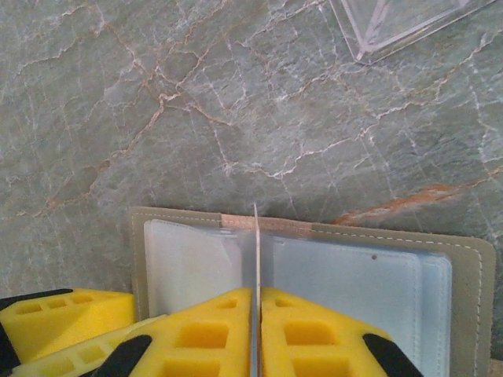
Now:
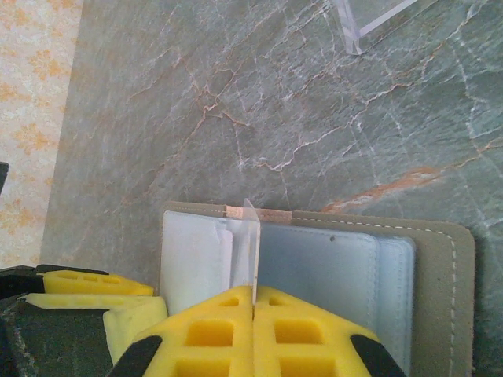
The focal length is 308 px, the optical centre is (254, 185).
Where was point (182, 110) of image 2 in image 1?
[124, 95]
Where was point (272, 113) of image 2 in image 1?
[262, 114]
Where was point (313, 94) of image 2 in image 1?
[315, 100]
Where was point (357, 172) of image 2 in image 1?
[372, 185]
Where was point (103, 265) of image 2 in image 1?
[34, 277]
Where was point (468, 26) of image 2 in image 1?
[481, 54]
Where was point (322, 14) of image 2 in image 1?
[317, 6]
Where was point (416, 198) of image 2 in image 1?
[432, 212]
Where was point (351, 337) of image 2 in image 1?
on the gripper
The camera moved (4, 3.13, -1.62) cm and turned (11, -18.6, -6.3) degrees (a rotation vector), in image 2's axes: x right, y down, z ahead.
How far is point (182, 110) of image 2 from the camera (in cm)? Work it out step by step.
Same point in image 1: (124, 95)
Lens distortion: small
Without the rotation = (124, 95) rotated by (-11, 18.6, 6.3) degrees = (240, 154)
Parallax in x = 240 − 182 = 58 px
Pixels from centre = 240 − 254 = -14 px
Depth = (focal length × move right − pixels from centre × move ahead) ÷ parallax = (308 × 4 − (-14) × (-1.62)) ÷ 58 = (1232 − 22.68) ÷ 58 = 1209.32 ÷ 58 = 20.9 cm
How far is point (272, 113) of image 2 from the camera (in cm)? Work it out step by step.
Same point in image 1: (262, 114)
Lens distortion: small
Without the rotation = (262, 114) rotated by (-11, 18.6, 6.3) degrees = (370, 179)
Parallax in x = 370 − 272 = 98 px
Pixels from centre = 370 − 254 = 116 px
Depth = (focal length × move right − pixels from centre × move ahead) ÷ parallax = (308 × 4 − 116 × (-1.62)) ÷ 98 = (1232 − (-187.92)) ÷ 98 = 1419.92 ÷ 98 = 14.5 cm
